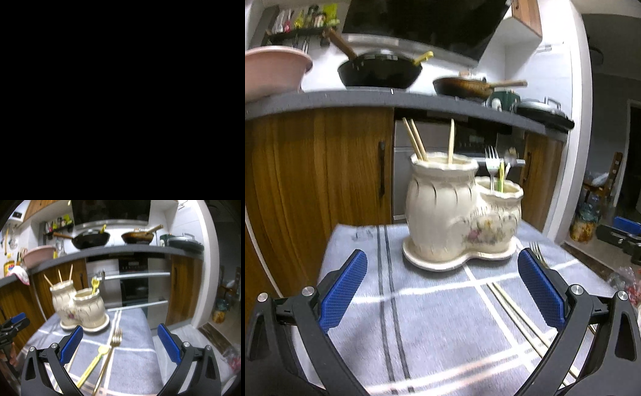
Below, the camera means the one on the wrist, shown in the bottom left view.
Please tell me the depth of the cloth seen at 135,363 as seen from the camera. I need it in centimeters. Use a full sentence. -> Measured from the camera, the cloth seen at 135,363 is 16.4 cm away.
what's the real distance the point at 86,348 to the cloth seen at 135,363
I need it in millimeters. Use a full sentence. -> The vector from the point at 86,348 to the cloth seen at 135,363 has a length of 131 mm.
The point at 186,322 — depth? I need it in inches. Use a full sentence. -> The point at 186,322 is at a depth of 33.6 in.
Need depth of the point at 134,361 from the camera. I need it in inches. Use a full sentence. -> The point at 134,361 is at a depth of 6.6 in.
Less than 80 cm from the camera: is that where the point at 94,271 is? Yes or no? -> yes
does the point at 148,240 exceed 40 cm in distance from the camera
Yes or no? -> yes
